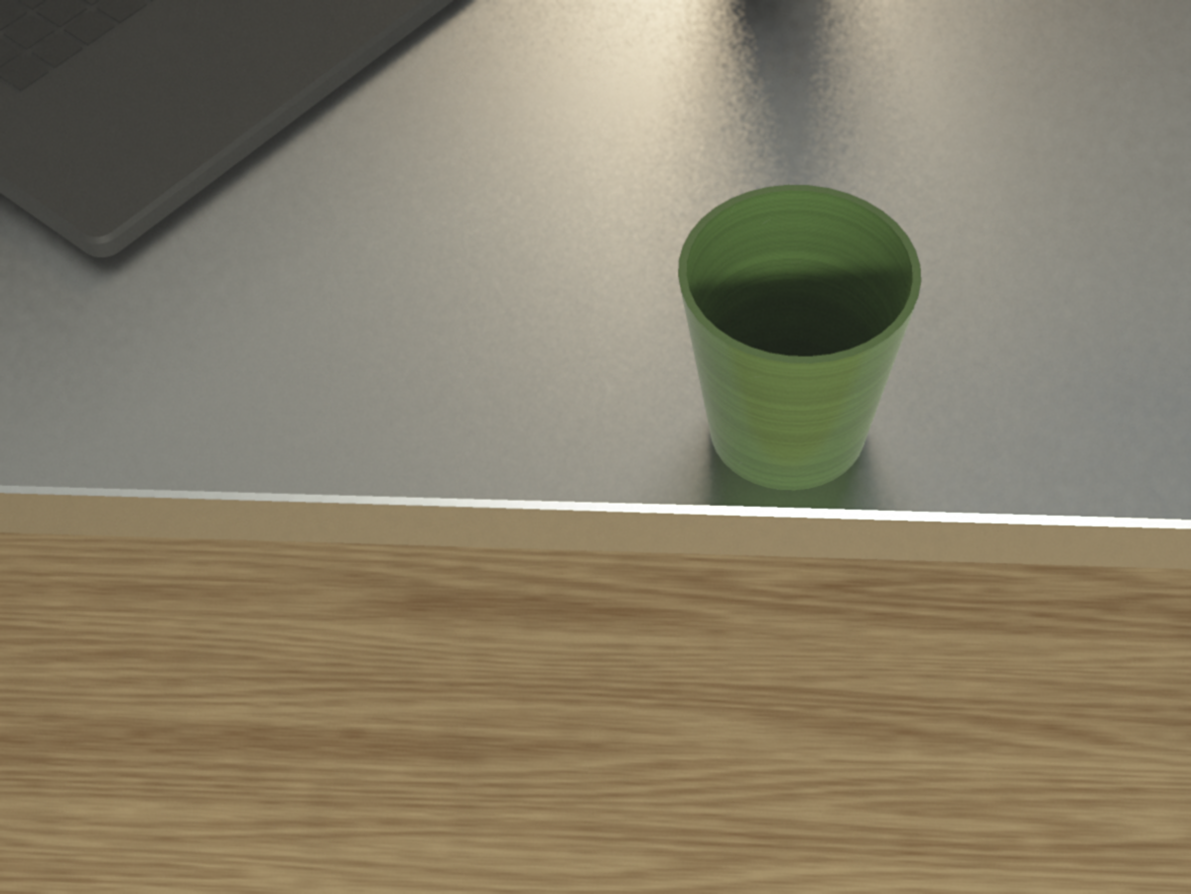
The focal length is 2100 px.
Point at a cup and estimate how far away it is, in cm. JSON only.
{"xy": [795, 304], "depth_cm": 79.2}
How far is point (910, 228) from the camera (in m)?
0.86
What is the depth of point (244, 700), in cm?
175.0
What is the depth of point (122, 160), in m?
0.88
